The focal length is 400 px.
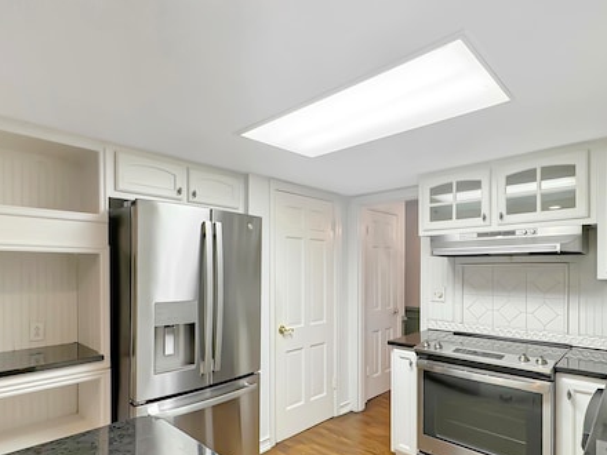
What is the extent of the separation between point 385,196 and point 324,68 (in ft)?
7.29

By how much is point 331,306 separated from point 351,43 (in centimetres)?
265

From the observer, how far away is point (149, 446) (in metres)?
1.07

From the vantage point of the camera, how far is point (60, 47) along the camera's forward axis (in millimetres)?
1366

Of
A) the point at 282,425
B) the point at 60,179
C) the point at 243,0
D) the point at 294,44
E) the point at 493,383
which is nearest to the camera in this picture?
the point at 243,0

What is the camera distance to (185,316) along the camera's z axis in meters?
2.27

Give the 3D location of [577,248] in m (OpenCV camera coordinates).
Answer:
(1.52, 0.12, 2.11)

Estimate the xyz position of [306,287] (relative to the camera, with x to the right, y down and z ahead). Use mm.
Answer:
(37, 527, 3369)

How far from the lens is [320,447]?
2.95 m

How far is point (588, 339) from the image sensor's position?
7.56ft

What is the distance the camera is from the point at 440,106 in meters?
1.81

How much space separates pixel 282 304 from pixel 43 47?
7.37 feet

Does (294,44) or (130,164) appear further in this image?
(130,164)

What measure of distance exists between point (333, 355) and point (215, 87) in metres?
2.68

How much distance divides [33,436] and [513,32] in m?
2.86

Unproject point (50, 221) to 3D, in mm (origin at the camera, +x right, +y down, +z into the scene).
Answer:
(-1277, -21, 2084)

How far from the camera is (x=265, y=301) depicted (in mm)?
3020

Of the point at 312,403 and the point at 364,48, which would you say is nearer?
the point at 364,48

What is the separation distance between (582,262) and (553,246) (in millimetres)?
420

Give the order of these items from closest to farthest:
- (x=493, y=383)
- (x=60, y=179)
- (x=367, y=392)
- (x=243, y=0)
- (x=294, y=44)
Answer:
1. (x=243, y=0)
2. (x=294, y=44)
3. (x=493, y=383)
4. (x=60, y=179)
5. (x=367, y=392)

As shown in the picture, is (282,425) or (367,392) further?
(367,392)

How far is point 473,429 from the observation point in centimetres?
219

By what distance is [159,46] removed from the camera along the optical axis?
4.40 feet
